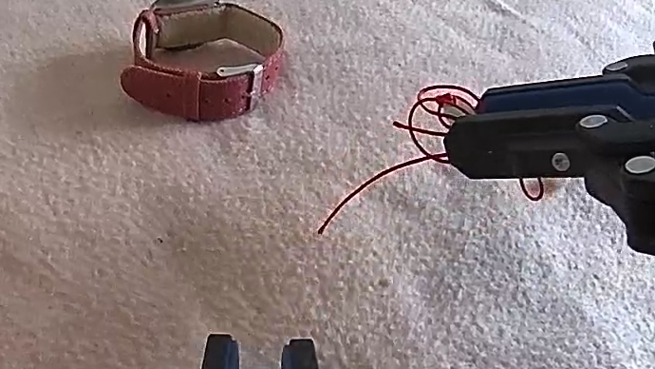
Q1. Would the red-strap watch sit on the left once the photo is rotated through 180 degrees?
A1. No

Q2. To push the red-strap watch off the farther of the photo's left and right edges, which side of it do I poke, left or right?
A2. Left

